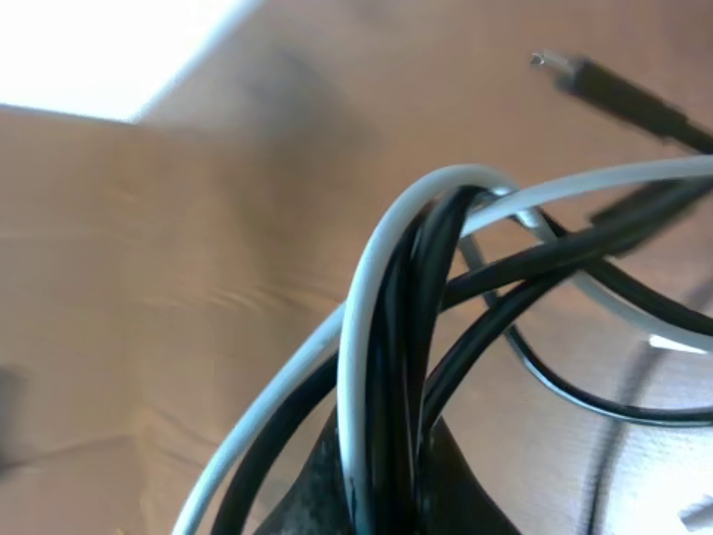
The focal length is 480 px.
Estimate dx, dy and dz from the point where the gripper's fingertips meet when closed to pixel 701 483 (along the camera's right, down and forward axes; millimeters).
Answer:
(157, 66, 121)

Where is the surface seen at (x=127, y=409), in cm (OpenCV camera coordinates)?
(-43.9, 27.2, 93.7)

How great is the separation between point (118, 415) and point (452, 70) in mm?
902

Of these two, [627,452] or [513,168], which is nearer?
[627,452]

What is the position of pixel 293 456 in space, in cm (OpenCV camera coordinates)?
(-6.4, 19.3, 49.4)

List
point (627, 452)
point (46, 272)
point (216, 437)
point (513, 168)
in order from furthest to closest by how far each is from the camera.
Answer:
point (46, 272) → point (216, 437) → point (513, 168) → point (627, 452)

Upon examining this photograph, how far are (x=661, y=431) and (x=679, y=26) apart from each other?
0.190m

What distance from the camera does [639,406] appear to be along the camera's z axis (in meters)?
0.235

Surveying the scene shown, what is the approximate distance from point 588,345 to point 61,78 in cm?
82.2

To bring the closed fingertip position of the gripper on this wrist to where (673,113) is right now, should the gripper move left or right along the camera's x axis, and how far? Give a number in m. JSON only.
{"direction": "right", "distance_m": 0.143}

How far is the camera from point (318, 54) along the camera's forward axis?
16.33 inches

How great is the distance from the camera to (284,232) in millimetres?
476

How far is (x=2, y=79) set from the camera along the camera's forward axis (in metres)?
0.741

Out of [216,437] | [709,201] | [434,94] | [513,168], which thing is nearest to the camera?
[709,201]

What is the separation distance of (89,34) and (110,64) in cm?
8.3

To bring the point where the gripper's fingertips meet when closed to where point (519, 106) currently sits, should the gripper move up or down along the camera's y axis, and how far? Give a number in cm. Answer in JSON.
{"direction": "up", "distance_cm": 12.7}

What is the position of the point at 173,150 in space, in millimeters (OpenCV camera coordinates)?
(-257, -164, 685)

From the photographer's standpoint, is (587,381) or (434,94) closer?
(587,381)

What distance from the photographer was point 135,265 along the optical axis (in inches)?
33.28

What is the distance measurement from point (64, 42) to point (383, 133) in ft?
1.715

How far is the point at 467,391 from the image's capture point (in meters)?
0.317

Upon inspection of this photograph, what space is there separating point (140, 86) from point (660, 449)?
32.35 inches

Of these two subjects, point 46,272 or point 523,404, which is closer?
point 523,404

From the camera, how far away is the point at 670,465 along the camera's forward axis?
0.226 meters

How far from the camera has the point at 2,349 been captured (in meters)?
0.815

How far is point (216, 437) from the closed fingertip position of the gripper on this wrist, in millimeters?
603

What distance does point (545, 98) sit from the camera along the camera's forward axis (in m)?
0.262
